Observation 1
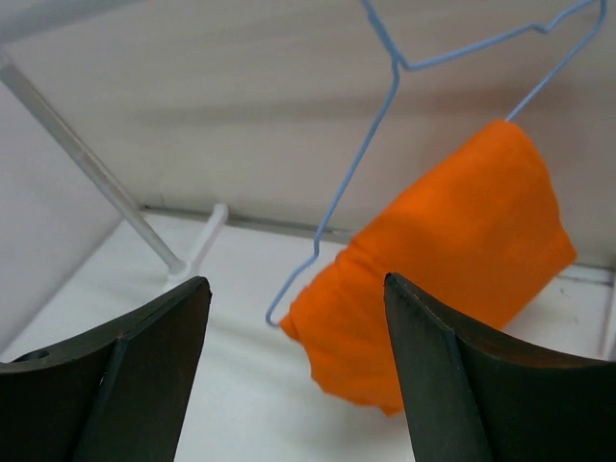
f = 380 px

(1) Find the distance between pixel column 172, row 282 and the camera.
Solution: ~0.746 m
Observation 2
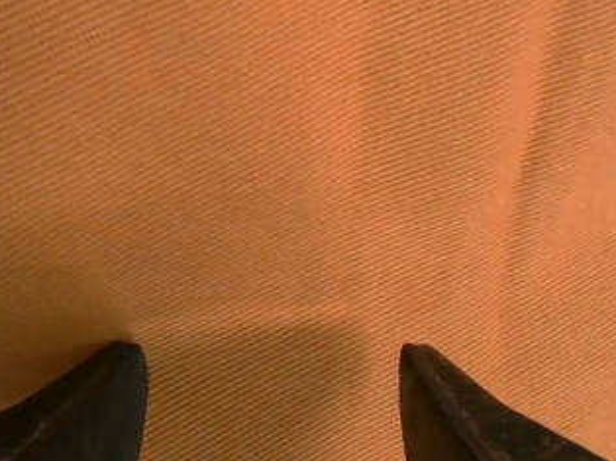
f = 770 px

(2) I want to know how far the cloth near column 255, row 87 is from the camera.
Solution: ~0.133 m
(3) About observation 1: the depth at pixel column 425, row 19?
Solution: ~0.397 m
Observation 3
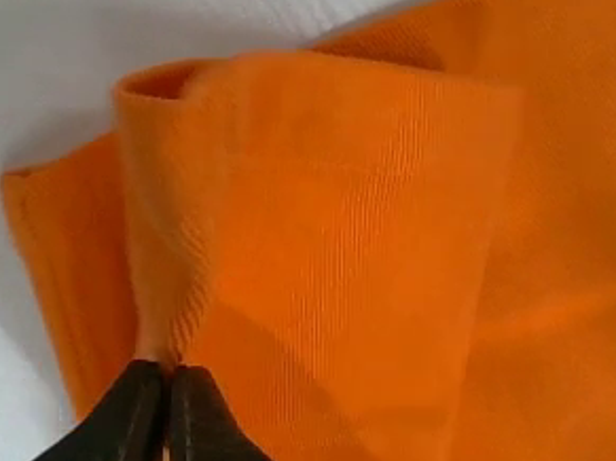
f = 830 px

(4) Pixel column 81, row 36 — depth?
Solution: ~0.205 m
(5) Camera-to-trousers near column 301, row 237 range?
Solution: ~0.204 m
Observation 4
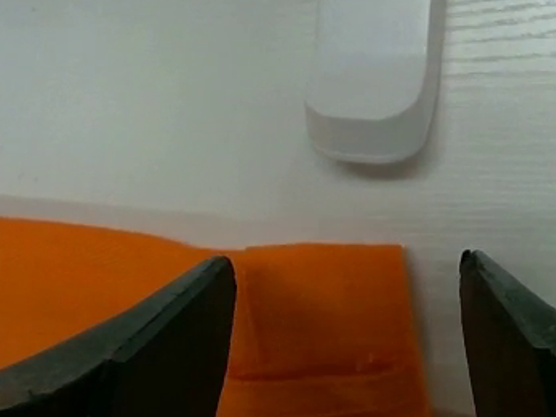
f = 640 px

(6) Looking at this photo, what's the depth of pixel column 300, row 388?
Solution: ~0.172 m
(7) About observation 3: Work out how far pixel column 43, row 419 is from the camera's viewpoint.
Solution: ~0.226 m
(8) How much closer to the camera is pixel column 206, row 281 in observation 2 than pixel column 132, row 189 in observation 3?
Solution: 0.031 m
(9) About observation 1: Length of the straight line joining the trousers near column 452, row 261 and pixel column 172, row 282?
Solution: ~0.574 m
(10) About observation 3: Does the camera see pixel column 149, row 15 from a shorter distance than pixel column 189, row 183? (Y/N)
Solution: N
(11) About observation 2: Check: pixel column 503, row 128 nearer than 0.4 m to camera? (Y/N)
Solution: Y
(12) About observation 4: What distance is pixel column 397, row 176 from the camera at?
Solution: ~0.172 m
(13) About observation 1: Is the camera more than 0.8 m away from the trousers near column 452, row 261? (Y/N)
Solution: N
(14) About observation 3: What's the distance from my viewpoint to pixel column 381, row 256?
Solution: ~0.217 m
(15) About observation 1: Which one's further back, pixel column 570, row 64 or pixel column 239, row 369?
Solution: pixel column 239, row 369
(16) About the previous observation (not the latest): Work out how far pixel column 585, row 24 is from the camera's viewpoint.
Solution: ~0.249 m
